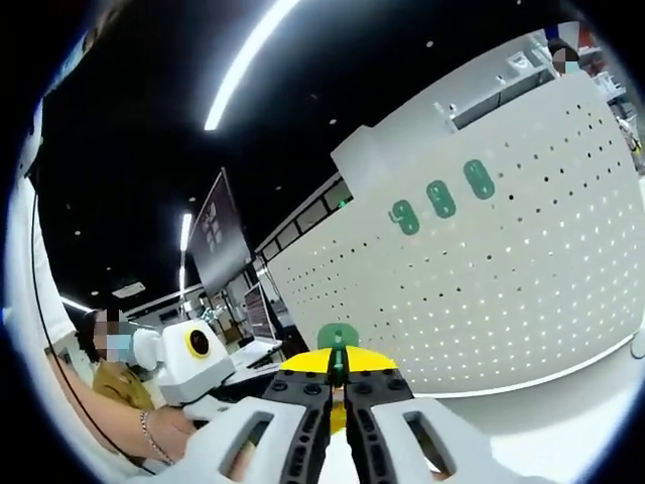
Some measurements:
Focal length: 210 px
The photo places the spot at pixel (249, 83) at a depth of 1.4 m.
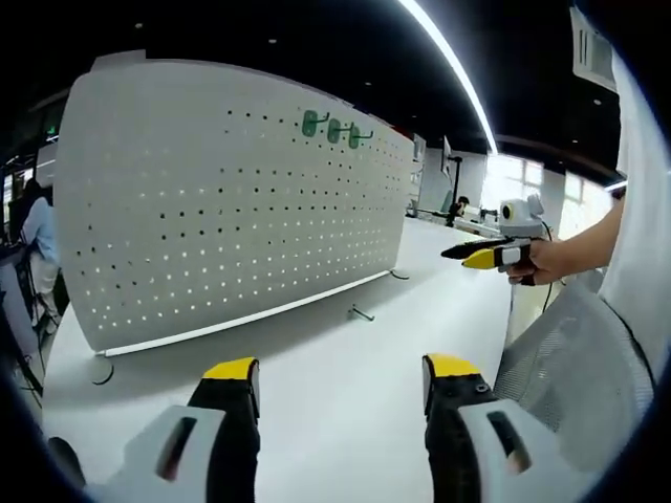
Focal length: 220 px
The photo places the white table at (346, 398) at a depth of 0.2 m.
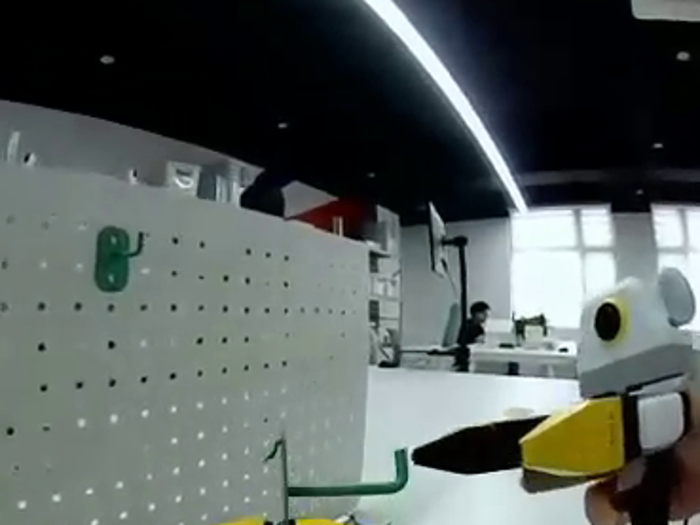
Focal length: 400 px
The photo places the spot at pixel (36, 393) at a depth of 0.2 m.
